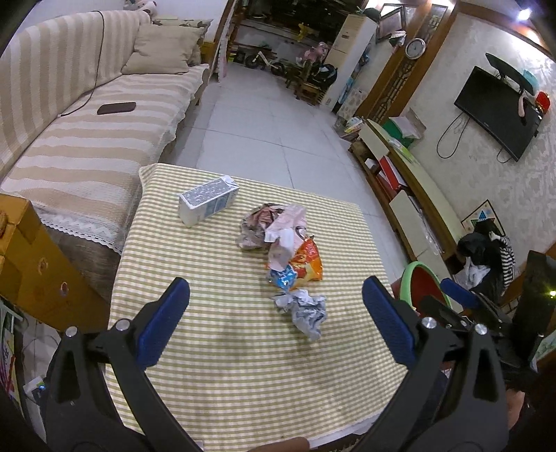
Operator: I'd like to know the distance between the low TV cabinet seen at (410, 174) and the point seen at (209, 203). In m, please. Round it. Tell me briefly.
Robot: Close to 1.47 m.
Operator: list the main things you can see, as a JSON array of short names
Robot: ["table", "striped tablecloth", "packaged items", "couch", "cushions", "dark phone", "TV", "wall clock", "shelf", "gripper"]
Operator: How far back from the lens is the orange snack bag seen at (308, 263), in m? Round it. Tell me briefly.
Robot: Around 0.32 m.
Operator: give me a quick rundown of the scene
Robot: It's a living room seen from above a table with a striped cloth, with a few packaged items grouped on it. A striped couch is on the left, and a TV and a cluttered shelf are along the right wall. Dark gripper parts show at the bottom and right edges.
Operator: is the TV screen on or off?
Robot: The screen is dark, so it looks off.
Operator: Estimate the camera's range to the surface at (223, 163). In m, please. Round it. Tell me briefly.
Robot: Roughly 1.22 m from the viewpoint.
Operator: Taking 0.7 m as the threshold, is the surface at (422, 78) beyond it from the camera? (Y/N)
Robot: Y
